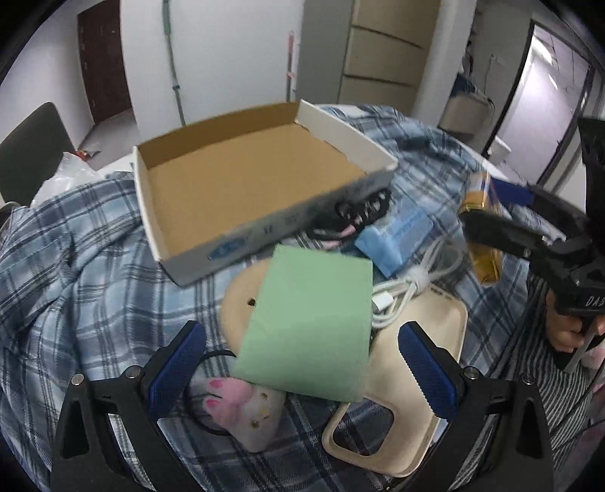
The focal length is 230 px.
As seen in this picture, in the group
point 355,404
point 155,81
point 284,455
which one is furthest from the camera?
point 155,81

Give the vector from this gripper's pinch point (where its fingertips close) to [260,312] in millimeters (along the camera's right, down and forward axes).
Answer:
(-24, -2, 1)

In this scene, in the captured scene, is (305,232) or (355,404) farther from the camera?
(305,232)

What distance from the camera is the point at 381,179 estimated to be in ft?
0.734

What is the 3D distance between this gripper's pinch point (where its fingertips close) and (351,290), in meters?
0.037

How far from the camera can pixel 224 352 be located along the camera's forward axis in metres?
0.136

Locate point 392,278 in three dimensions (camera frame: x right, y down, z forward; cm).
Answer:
(7.5, 1.9, 18.3)

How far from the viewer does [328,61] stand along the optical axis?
81.2 cm

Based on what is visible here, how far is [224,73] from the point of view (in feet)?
2.965

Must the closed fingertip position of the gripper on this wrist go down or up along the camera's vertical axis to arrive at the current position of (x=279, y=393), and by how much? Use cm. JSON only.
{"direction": "down", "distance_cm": 4.1}

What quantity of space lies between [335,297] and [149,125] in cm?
136.8

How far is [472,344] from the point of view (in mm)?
149

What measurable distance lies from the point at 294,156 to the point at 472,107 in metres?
2.064

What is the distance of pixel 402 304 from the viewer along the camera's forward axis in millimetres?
151

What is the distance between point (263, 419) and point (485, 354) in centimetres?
18.7

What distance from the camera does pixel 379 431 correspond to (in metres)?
0.113

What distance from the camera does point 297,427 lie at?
0.113m

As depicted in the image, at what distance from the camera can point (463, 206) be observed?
0.346 ft

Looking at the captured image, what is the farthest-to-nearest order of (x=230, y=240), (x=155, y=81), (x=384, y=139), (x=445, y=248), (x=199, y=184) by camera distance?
1. (x=155, y=81)
2. (x=384, y=139)
3. (x=199, y=184)
4. (x=445, y=248)
5. (x=230, y=240)

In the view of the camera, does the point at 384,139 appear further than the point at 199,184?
Yes

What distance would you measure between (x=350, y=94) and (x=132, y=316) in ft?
3.684

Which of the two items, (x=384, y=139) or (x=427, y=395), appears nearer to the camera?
(x=427, y=395)

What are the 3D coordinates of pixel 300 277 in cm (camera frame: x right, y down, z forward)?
(-0.1, 1.4, 14.9)

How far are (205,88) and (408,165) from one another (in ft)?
3.922

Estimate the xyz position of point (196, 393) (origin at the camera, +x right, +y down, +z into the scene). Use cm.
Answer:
(-6.8, 8.8, 11.8)

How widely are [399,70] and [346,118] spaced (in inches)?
34.87

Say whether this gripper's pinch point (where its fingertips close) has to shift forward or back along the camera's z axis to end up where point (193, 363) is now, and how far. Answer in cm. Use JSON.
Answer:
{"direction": "back", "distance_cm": 4.1}
